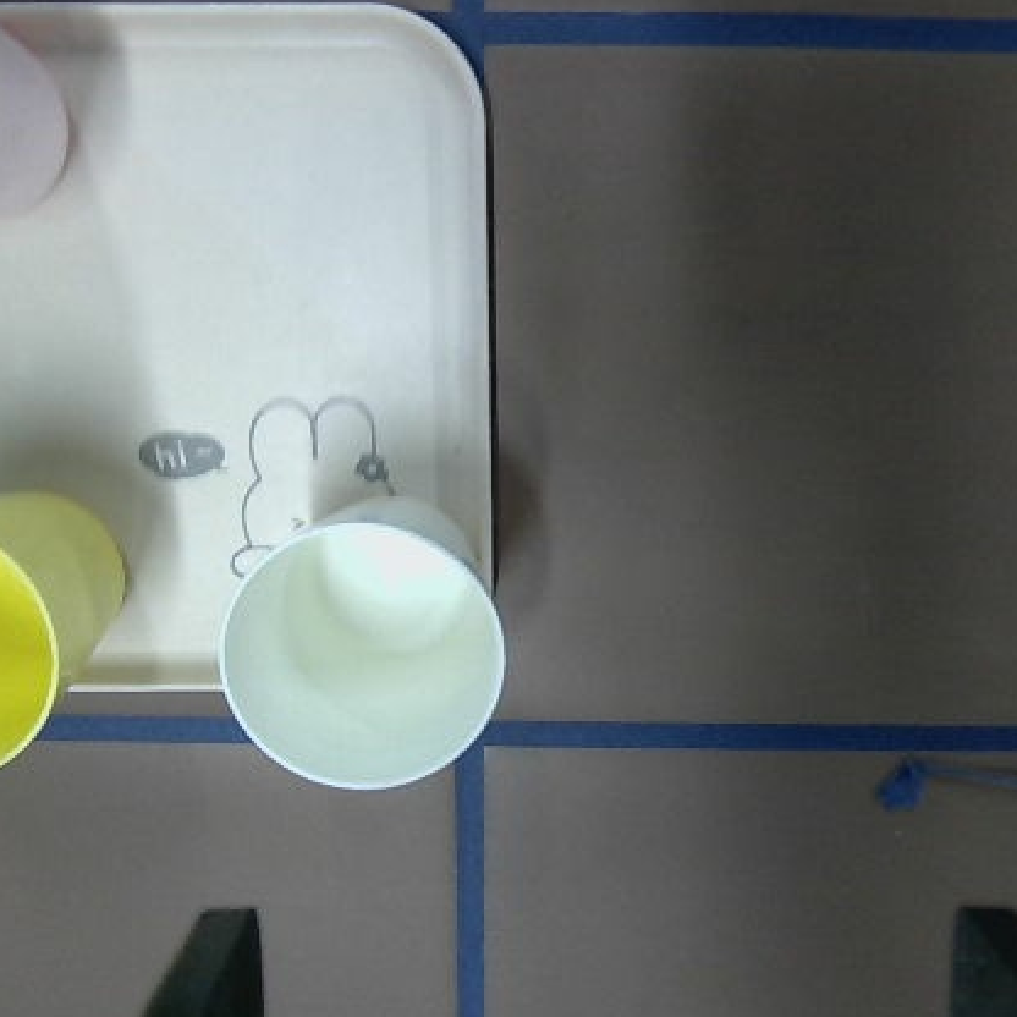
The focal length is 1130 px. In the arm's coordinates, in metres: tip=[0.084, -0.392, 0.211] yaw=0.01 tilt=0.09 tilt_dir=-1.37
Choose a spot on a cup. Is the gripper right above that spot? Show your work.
Cup: pixel (363, 658)
Spot straight below the gripper: (557, 554)
Gap right in the picture ≈ -0.067 m
Gap up in the picture ≈ -0.032 m
Picture right, in the arm's axes = (cos(yaw), sin(yaw)) = (cos(0.01), sin(0.01)) = (1.000, 0.010)
Picture up, in the arm's axes = (-sin(yaw), cos(yaw)) = (-0.010, 1.000)
Move = gap right · picture right + gap up · picture up = -0.067 · (1.000, 0.010) + (-0.032) · (-0.010, 1.000) = (-0.067, -0.033) m
Target = tip + move = (0.084, -0.392) + (-0.067, -0.033) = (0.017, -0.425) m
Length of the move = √((-0.067)² + (-0.033)²) = 0.075 m
Lined up (within 0.02 m)? 0.075 ≥ 0.02, so no
